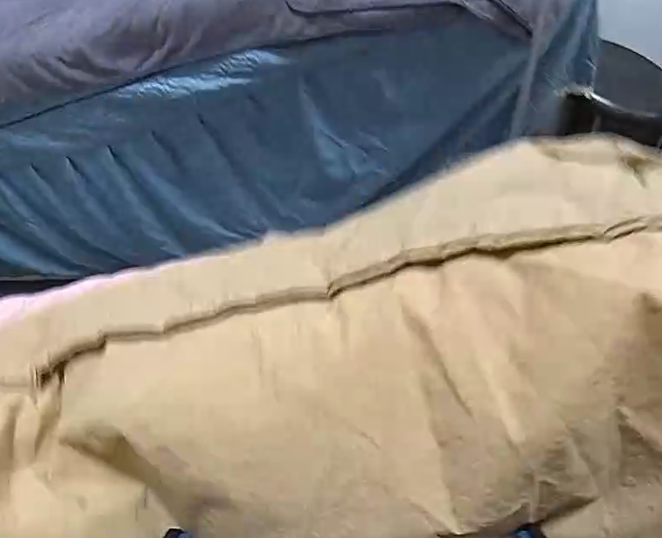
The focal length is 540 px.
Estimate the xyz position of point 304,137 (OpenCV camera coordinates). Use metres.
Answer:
(-0.041, -0.208, 0.823)

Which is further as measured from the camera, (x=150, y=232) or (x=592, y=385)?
(x=150, y=232)

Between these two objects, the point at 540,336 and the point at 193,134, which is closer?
the point at 540,336

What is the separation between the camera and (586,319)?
0.10 m

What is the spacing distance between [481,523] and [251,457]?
51 millimetres

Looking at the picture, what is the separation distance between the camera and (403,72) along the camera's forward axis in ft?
2.35

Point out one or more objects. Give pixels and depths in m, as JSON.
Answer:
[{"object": "grey blanket", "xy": [180, 7], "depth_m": 0.687}, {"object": "blue cover", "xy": [225, 172], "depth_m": 0.893}, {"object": "puffy tan jacket", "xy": [441, 371], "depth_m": 0.108}]

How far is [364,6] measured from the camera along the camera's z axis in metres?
0.63

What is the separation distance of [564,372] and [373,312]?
1.72 inches

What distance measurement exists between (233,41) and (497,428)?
0.72m

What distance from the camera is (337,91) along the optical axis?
754 millimetres

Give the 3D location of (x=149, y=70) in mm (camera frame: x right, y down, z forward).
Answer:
(-273, -313, 746)

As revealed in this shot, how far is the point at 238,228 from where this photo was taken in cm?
99.4

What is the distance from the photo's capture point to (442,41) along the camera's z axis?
2.198 feet

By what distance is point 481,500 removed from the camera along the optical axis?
97mm

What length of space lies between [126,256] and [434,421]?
107.7 centimetres

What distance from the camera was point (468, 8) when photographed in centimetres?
61.1

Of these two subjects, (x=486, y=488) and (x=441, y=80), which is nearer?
(x=486, y=488)
